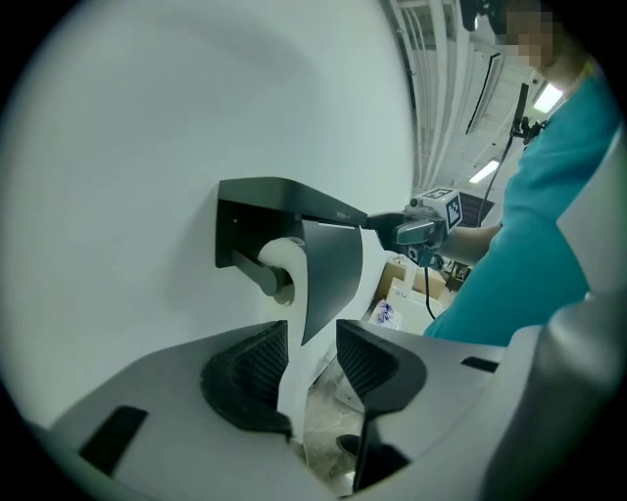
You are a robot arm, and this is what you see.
Q: distance from camera to pixel (411, 224)? A rough figure will do. Spell it out.
A: Eight inches
Q: Quick sanity check: pixel (368, 148) more than 30 inches out from the camera? Reply YES or NO.
A: NO
Q: Ranking pixel (224, 144) and pixel (439, 159) by distance from the camera, which comes out farther?
A: Pixel (439, 159)
Q: Depth check: is pixel (433, 291) in front of pixel (245, 137) from the camera's point of view? Reply YES or NO.
A: NO
Q: Could you tell me how far apart pixel (224, 144) and pixel (411, 224) really are? A rough figure will do. Spell it out.
A: Eleven inches
Q: I'm checking: pixel (326, 211) further than 2.9 inches from the camera? Reply YES or NO.
A: YES
